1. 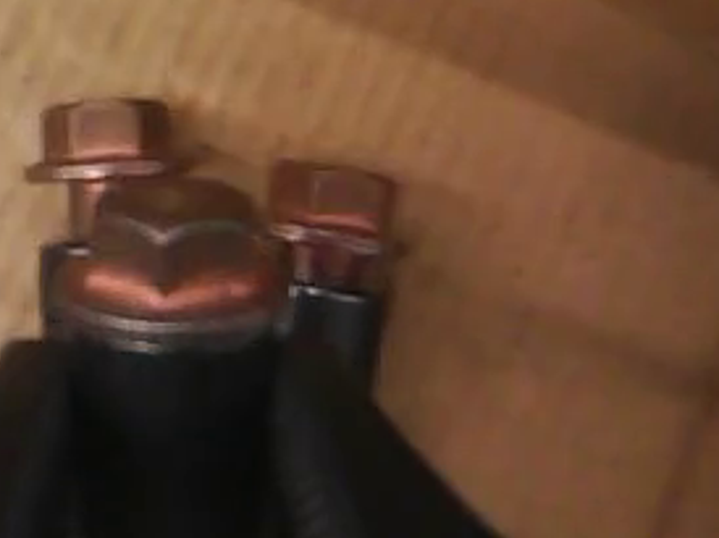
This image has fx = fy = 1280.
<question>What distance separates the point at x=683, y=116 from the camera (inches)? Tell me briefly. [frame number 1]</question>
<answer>It's 6.9 in away.</answer>
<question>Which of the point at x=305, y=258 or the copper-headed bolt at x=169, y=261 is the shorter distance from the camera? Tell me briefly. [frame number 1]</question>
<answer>The closer one is the copper-headed bolt at x=169, y=261.</answer>
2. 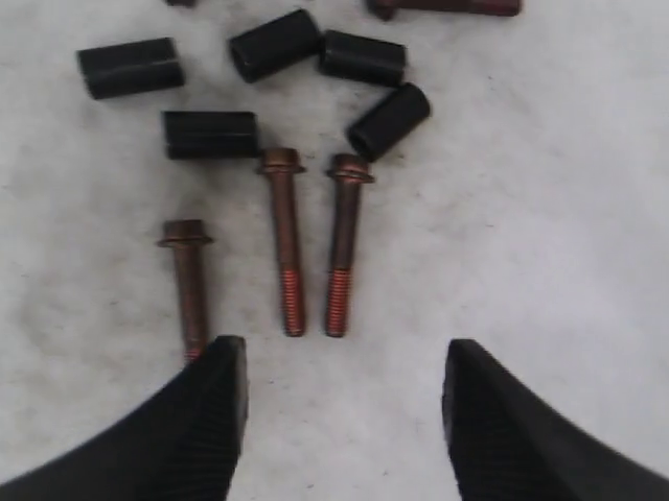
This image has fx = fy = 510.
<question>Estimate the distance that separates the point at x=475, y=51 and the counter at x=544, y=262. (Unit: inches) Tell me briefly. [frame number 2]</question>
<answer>4.0 in</answer>
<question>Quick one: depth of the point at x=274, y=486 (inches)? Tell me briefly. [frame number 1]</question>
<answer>About 4.5 in from the camera.</answer>
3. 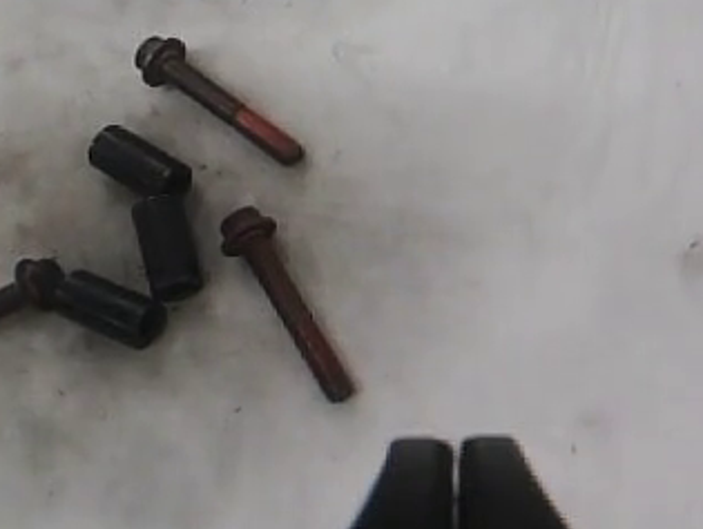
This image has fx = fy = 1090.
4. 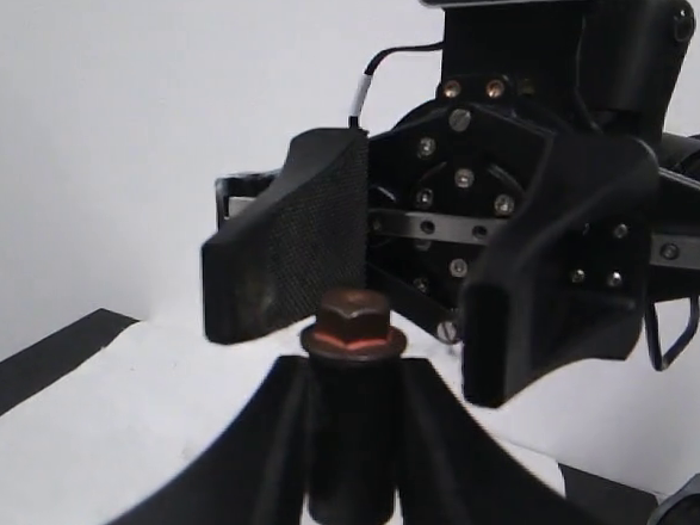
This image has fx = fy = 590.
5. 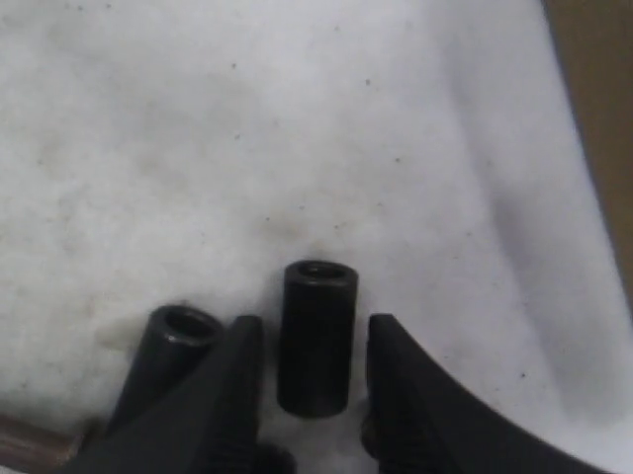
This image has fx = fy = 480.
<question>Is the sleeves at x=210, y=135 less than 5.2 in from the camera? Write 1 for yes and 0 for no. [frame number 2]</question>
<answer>0</answer>
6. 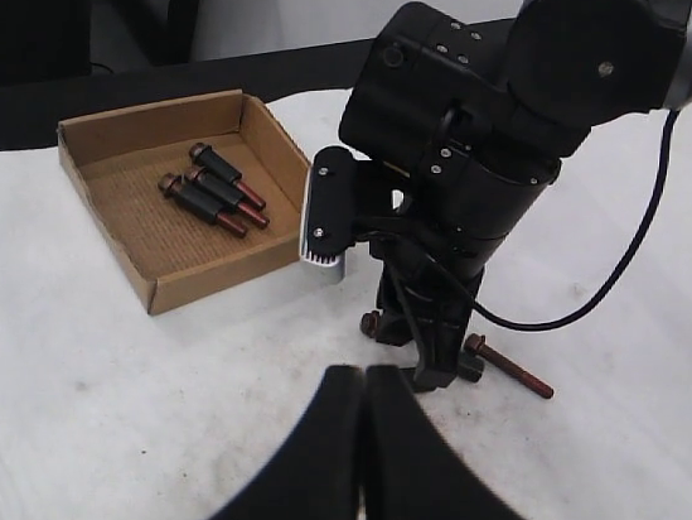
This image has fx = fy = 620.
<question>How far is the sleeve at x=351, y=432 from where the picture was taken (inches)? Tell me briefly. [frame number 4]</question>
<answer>4.1 in.</answer>
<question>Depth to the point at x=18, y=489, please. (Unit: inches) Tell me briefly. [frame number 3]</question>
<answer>Approximately 15.5 in.</answer>
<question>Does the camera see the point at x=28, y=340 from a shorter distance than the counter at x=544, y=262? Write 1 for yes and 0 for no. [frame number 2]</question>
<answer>1</answer>
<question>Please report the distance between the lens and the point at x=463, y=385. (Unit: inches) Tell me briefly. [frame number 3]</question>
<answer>Close to 14.1 in.</answer>
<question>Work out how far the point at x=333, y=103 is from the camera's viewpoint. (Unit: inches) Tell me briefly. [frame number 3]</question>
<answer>15.8 in from the camera.</answer>
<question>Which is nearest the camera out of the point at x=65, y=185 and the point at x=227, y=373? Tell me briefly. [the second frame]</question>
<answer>the point at x=227, y=373</answer>
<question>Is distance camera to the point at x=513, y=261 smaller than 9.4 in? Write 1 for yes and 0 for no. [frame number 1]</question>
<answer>1</answer>
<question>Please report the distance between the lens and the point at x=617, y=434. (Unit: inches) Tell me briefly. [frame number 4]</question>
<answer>I'd say 29.0 in.</answer>
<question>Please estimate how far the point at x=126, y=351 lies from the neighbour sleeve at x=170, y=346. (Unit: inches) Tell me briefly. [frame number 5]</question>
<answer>roughly 0.8 in</answer>
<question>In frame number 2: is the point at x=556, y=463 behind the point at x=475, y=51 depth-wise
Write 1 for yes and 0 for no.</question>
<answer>0</answer>
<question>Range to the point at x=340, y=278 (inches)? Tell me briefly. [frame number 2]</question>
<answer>Its depth is about 8.1 in.</answer>
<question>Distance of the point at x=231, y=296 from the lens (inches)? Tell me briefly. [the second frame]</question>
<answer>The point at x=231, y=296 sits about 8.1 in away.</answer>
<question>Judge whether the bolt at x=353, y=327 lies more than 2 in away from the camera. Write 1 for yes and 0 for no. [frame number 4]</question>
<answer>1</answer>
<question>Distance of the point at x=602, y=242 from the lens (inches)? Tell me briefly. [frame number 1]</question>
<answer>Roughly 6.9 in from the viewpoint.</answer>
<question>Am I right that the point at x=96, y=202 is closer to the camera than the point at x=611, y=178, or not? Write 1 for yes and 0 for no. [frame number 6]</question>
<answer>1</answer>
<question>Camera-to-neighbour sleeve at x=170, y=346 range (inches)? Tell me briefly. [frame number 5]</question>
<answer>I'd say 4.2 in.</answer>
